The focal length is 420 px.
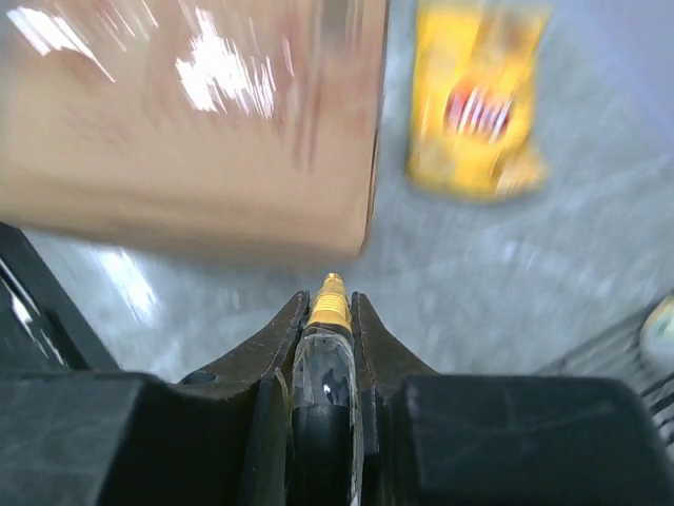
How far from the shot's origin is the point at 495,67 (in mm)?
511

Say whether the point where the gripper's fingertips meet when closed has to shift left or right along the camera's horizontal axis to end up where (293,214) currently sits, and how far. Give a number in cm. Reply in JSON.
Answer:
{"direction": "left", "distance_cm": 2.1}

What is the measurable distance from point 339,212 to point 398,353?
13.2cm

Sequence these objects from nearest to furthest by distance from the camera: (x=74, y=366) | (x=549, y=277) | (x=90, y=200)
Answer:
1. (x=90, y=200)
2. (x=74, y=366)
3. (x=549, y=277)

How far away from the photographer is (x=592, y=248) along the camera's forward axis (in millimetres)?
537

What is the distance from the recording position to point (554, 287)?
1.709 feet

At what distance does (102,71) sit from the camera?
20.2cm

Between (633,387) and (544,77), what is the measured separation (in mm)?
418

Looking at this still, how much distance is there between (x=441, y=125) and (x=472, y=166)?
0.199 ft

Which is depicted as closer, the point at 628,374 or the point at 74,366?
the point at 74,366

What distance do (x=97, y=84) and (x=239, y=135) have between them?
7.2 cm

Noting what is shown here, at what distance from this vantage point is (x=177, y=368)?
43.6 centimetres

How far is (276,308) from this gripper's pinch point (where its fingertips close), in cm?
32.2

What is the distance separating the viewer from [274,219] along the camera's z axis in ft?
0.68

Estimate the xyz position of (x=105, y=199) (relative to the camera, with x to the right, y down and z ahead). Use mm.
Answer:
(-115, -24, 198)

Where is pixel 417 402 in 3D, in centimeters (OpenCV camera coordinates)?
(0.6, 1.2, 3.2)

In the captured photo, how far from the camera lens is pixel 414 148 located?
1.576ft

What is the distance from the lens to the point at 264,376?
7.5 centimetres

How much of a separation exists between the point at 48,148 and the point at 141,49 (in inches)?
2.61

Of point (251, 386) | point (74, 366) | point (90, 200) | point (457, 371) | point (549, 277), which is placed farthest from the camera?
point (549, 277)

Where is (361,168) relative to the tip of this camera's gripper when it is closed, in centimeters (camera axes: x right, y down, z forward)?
(1.4, -6.2, 6.9)

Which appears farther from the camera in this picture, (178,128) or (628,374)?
(628,374)

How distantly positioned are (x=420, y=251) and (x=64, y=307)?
393 mm

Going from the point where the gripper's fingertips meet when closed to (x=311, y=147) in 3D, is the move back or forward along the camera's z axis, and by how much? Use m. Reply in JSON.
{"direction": "forward", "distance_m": 0.066}

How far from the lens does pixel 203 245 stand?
22.4 centimetres

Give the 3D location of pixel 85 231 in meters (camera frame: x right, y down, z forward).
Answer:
(-0.130, -0.010, 0.205)

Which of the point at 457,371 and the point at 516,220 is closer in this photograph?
the point at 457,371
